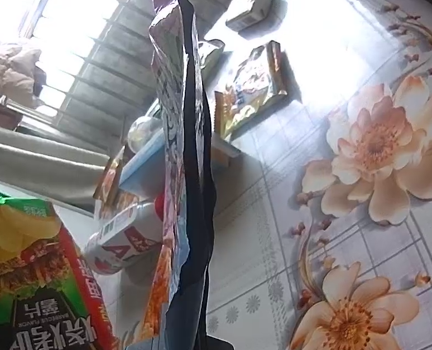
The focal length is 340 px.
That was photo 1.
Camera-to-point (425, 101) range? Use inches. 7.2 in
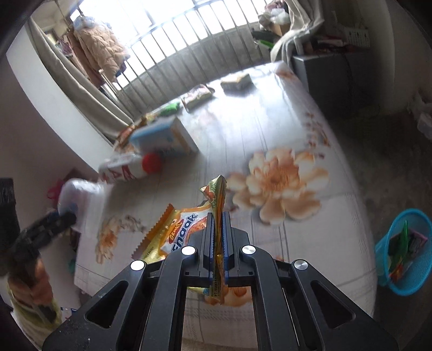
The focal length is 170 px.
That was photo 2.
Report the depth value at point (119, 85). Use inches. 66.8 in
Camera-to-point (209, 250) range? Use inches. 3.3 in
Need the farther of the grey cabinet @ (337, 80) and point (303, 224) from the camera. The grey cabinet @ (337, 80)
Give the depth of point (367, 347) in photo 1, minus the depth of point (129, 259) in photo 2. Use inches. -4.3 in
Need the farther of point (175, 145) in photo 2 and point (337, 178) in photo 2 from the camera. Point (175, 145) in photo 2
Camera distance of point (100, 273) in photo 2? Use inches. 10.7 in
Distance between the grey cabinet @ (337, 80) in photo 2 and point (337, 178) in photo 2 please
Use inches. 29.6 in
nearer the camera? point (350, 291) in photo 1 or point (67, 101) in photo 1 Point (350, 291) in photo 1
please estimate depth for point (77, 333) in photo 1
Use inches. 9.5 in
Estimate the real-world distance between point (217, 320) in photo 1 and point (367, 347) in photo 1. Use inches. 5.4 in
